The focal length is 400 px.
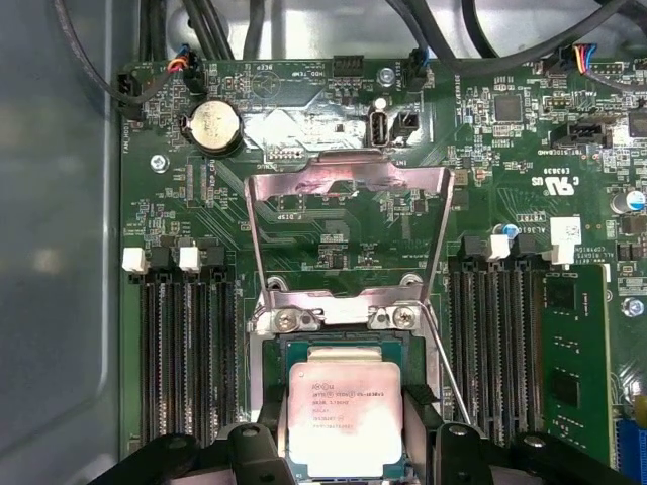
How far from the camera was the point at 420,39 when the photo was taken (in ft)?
0.455

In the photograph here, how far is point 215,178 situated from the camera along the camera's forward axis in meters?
0.165

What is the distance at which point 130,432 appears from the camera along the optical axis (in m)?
0.157

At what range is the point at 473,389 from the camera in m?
0.161

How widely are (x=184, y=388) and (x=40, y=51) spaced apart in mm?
126

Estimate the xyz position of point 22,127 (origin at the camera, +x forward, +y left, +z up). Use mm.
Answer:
(112, 84, 34)

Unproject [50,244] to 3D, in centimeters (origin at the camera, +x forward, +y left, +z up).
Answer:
(12.3, 8.4, 0.1)

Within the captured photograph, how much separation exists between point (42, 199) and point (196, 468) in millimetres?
90

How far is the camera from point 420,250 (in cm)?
16.5

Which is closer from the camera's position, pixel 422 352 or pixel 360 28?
pixel 422 352

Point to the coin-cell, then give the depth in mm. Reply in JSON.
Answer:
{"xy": [211, 123], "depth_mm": 160}

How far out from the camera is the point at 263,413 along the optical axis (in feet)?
0.420

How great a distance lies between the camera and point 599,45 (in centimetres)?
18.4

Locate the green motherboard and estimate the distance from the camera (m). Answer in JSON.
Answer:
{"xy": [334, 132], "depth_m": 0.167}

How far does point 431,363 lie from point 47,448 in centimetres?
13.4

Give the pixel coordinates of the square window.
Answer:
(349,180)

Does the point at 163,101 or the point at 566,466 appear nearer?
the point at 566,466

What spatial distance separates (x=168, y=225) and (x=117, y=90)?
57 millimetres

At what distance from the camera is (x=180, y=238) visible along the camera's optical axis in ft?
0.534

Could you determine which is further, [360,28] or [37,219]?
[360,28]
